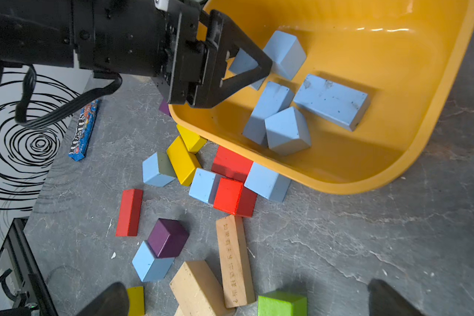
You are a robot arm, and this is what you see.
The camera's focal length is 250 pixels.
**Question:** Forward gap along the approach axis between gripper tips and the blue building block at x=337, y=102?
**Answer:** 0.146 meters.

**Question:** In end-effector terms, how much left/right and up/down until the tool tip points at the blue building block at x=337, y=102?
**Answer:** 0.076 meters right and 0.028 meters up.

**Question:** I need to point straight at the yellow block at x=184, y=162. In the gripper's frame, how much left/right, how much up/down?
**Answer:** 0.079 meters left and 0.062 meters down.

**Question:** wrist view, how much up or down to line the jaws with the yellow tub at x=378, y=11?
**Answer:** 0.093 meters up.

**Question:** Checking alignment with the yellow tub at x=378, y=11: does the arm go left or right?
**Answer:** Right.

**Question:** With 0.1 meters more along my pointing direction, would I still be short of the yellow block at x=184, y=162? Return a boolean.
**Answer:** True

